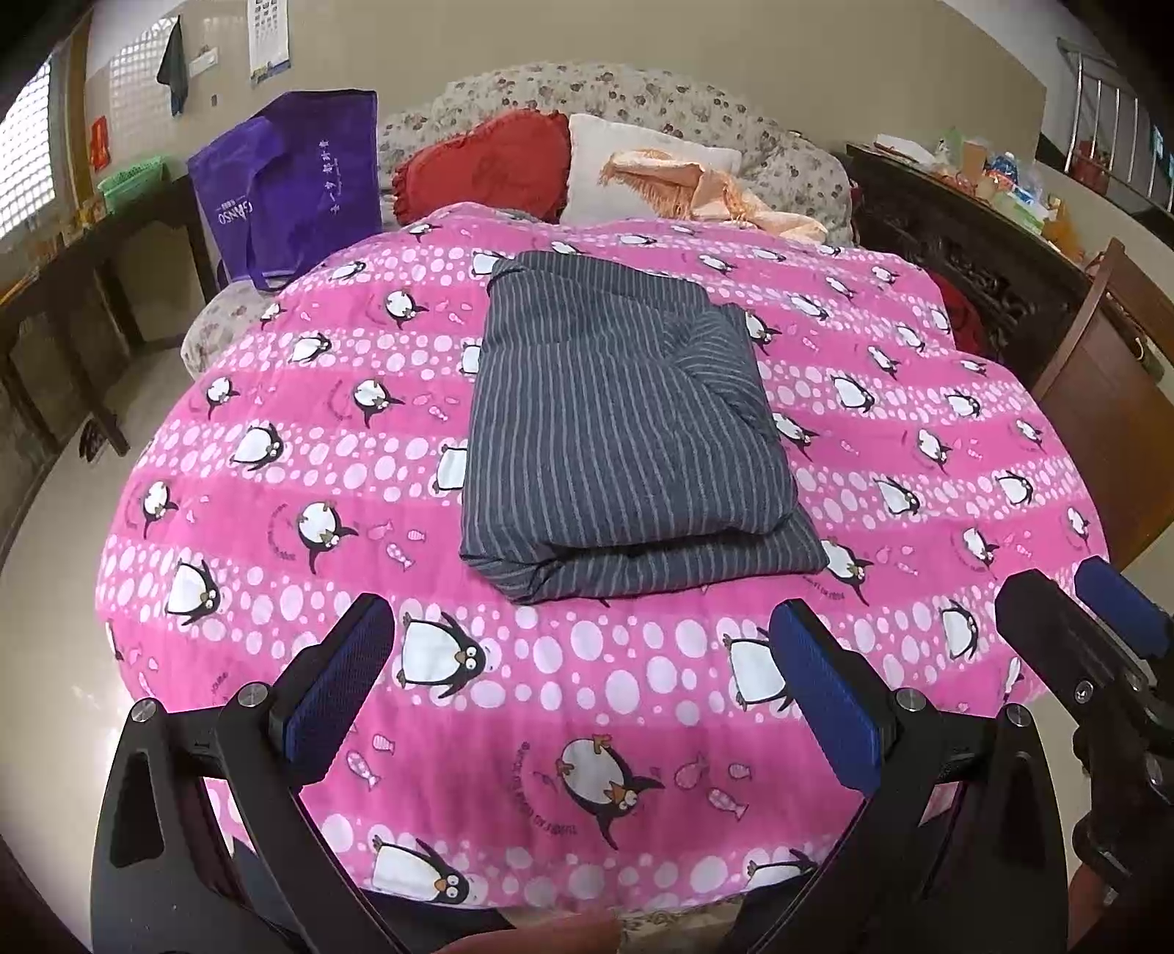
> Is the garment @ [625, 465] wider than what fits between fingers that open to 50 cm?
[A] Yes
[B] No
B
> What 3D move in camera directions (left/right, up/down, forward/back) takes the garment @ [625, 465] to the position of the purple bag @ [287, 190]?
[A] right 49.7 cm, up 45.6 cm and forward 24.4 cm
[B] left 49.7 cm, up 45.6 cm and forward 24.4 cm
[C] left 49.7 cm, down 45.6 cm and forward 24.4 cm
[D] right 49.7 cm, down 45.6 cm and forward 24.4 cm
B
